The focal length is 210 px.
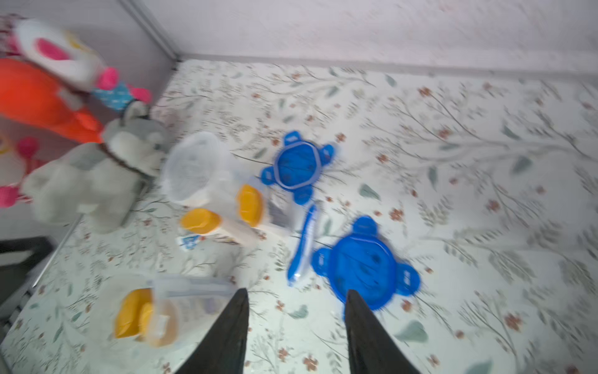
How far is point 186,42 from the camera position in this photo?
0.581m

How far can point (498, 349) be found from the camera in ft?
0.689

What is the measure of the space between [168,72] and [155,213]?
1.470ft

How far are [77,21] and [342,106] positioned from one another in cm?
61.1

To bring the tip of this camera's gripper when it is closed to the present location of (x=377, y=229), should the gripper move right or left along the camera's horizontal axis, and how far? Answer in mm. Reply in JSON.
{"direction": "right", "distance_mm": 108}

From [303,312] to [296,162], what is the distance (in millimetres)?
208

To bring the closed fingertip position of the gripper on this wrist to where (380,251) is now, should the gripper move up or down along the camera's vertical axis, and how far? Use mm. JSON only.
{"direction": "down", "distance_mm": 31}

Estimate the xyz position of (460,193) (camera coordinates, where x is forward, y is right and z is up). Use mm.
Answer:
(269, 212, -12)

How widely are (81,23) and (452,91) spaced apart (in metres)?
0.767

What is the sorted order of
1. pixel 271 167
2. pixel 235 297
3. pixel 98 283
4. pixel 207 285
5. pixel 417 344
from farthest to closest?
pixel 98 283
pixel 271 167
pixel 207 285
pixel 417 344
pixel 235 297

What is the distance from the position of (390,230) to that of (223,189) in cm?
21.7

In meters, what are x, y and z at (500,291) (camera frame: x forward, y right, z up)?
(0.225, 0.220, -0.109)

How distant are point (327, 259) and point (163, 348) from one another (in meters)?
0.195

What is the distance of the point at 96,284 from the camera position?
394mm

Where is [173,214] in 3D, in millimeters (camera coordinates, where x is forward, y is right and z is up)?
(399, -235, -56)

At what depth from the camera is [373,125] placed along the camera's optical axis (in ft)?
1.116

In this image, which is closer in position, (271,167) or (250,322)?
(250,322)

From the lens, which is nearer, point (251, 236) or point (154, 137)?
point (251, 236)

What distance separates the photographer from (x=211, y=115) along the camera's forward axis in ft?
1.539

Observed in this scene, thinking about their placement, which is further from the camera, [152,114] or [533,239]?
[152,114]

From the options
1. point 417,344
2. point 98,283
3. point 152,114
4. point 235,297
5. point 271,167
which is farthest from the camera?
point 152,114

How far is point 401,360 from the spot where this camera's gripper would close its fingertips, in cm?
4.7

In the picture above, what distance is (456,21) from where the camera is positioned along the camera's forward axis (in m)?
0.310

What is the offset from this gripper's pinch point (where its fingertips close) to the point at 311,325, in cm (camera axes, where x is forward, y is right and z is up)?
(17.0, 1.9, -11.8)

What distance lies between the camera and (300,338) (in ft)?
0.866

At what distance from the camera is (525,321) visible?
21.1cm

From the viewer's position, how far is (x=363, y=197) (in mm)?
304
